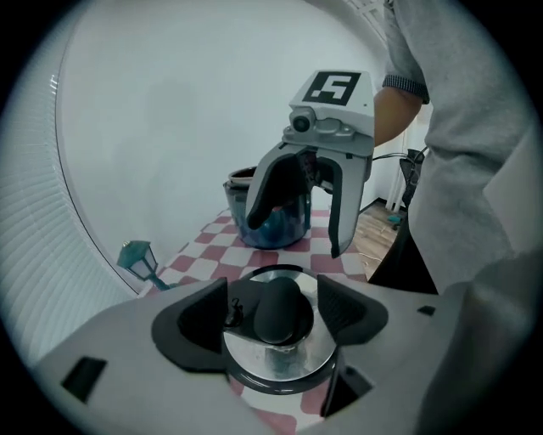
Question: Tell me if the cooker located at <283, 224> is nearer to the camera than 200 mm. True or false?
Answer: False

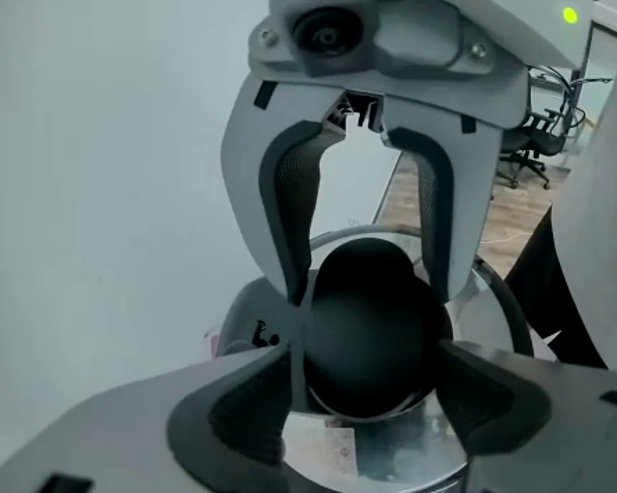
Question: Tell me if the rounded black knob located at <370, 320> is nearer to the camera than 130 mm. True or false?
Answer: True

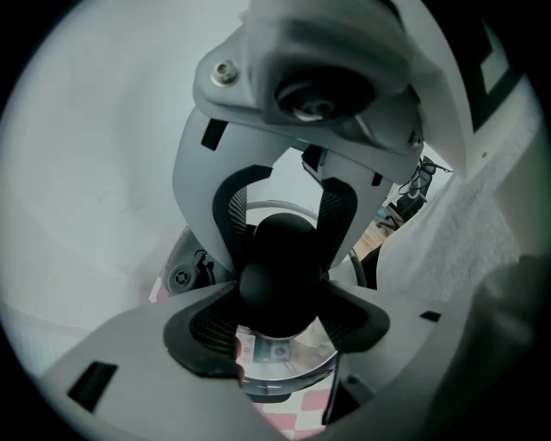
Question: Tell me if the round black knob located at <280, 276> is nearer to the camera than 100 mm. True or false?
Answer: True

